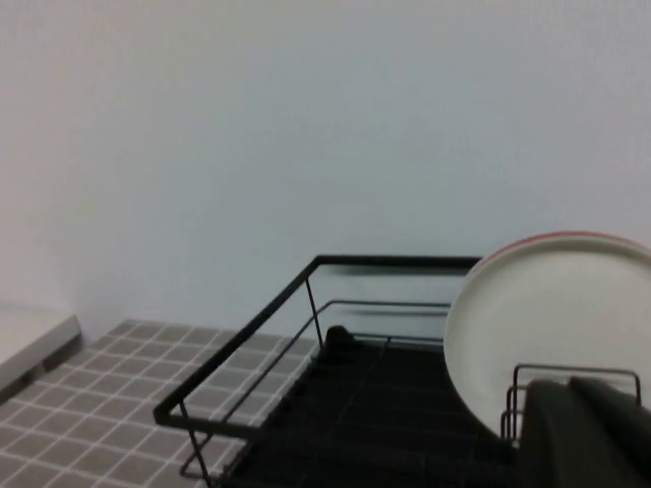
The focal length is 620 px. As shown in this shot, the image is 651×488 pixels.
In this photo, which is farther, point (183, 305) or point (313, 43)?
point (183, 305)

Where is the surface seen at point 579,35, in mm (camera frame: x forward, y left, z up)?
(493, -202, 177)

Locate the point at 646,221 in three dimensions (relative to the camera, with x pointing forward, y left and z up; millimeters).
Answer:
(534, -277, 32)

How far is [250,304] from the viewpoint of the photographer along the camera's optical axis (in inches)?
30.33

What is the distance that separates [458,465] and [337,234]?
0.340m

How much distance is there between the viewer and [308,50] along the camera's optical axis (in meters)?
0.584

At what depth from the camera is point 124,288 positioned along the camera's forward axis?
2.801 feet

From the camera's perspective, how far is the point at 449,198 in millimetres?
597

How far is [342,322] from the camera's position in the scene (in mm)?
726

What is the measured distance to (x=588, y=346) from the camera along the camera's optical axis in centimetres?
54.9

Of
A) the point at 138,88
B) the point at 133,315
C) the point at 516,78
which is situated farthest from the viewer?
the point at 133,315

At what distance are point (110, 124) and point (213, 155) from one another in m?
0.144

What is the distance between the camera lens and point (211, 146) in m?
0.682

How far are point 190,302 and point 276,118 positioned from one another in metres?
0.298

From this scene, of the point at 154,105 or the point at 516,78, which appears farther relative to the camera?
the point at 154,105

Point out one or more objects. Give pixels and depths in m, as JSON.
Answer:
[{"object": "plate", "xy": [549, 325], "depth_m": 0.561}]

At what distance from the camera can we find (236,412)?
59.2 cm

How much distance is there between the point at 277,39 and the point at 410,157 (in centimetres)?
17.0
